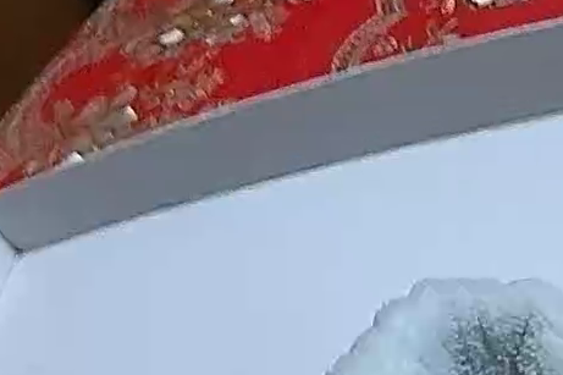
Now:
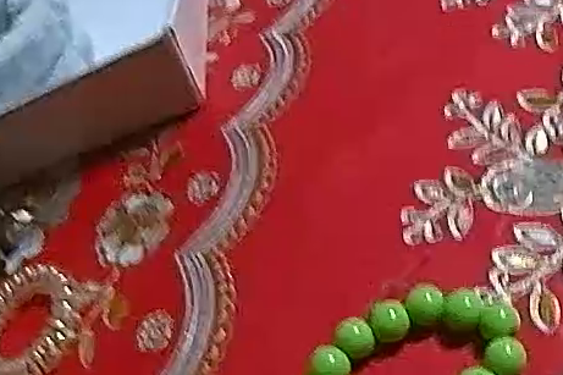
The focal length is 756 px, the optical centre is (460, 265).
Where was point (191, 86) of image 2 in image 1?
out of view
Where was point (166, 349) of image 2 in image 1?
out of view
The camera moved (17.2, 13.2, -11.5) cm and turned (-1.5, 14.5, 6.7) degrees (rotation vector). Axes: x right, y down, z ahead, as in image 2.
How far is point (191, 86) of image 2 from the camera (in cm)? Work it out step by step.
Match in image 1: out of view, so can't triangulate
Estimated depth: about 24.3 cm
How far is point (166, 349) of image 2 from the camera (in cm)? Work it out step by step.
Match in image 1: out of view, so can't triangulate
Estimated depth: about 19.3 cm
